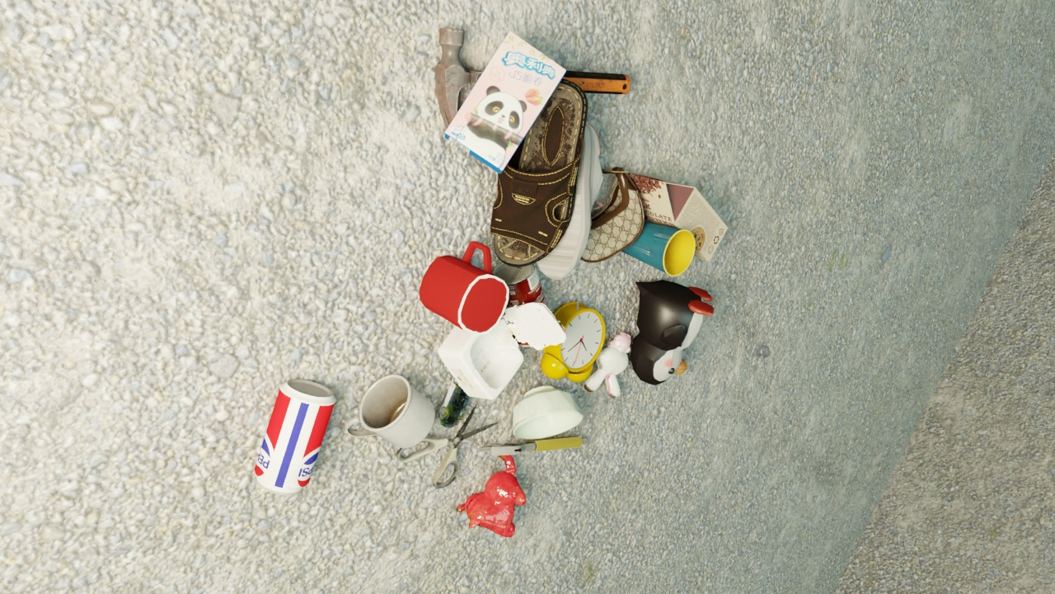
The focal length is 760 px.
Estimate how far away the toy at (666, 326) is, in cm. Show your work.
Endpoints: (660, 280), (659, 383)
True size: about 18.7 cm
Size in pixels = sqrt((660 - 659)^2 + (383 - 280)^2) = 103 px
Distance = focal length * true size / size in pixels = 760 * 18.7 / 103 = 138.0 cm
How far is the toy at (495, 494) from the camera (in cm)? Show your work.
Endpoints: (515, 470), (468, 525)
True size: about 11.9 cm
Size in pixels = sqrt((515 - 468)^2 + (525 - 470)^2) = 72 px
Distance = focal length * true size / size in pixels = 760 * 11.9 / 72 = 125.6 cm
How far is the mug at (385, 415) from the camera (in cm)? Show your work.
Endpoints: (395, 374), (360, 436)
True size: about 9.9 cm
Size in pixels = sqrt((395 - 360)^2 + (436 - 374)^2) = 71 px
Distance = focal length * true size / size in pixels = 760 * 9.9 / 71 = 106.0 cm
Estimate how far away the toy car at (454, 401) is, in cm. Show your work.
Endpoints: (461, 388), (443, 426)
True size: about 6.5 cm
Size in pixels = sqrt((461 - 443)^2 + (426 - 388)^2) = 42 px
Distance = focal length * true size / size in pixels = 760 * 6.5 / 42 = 117.6 cm
